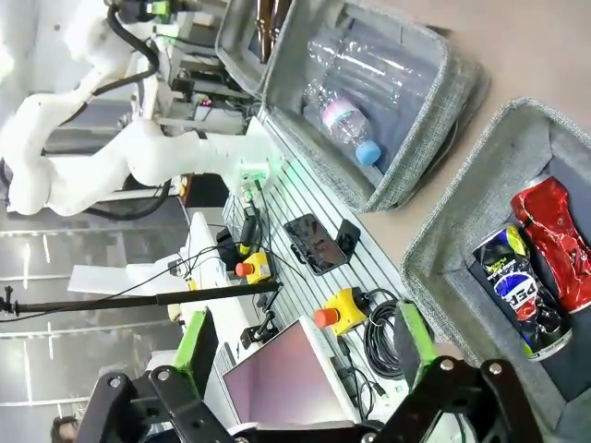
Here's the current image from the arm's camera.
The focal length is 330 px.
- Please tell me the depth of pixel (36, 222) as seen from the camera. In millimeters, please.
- around 2806 millimeters
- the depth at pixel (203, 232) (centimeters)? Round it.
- around 112 centimeters
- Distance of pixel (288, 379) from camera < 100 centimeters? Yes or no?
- yes
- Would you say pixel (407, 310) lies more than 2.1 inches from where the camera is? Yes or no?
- yes
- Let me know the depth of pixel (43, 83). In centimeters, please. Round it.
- around 320 centimeters
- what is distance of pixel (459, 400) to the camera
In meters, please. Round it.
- around 0.09 meters
